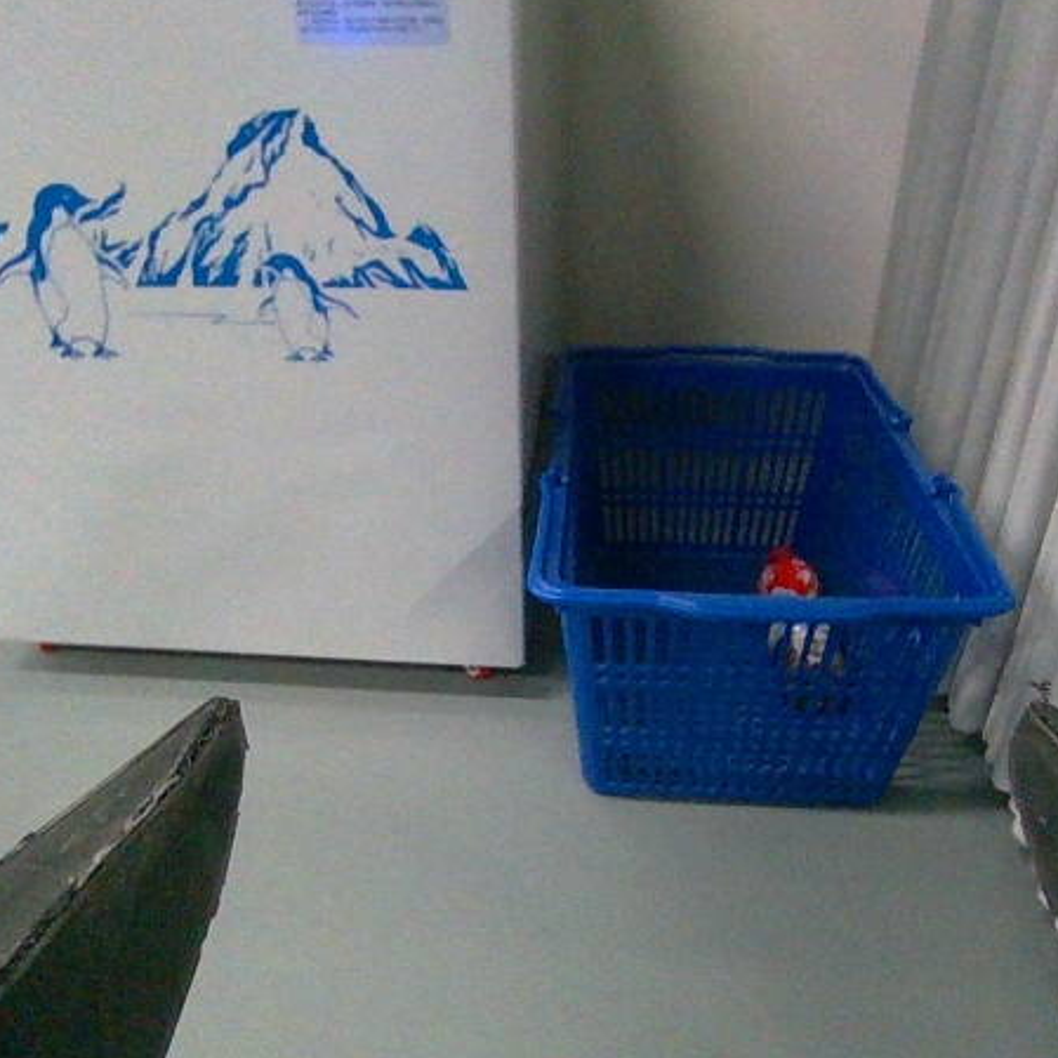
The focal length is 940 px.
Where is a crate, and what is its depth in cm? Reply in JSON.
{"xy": [766, 679], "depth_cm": 72.4}
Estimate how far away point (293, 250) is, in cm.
67.9
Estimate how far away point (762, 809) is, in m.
0.803
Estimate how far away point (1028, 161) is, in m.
0.727
